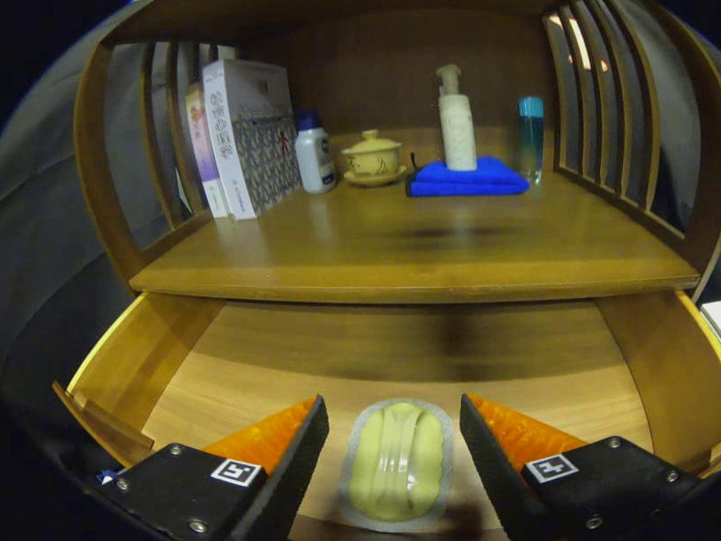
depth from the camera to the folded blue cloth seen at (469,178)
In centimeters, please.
31.1
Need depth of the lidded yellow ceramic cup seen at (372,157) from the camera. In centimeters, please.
35.3
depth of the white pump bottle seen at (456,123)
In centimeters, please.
33.8
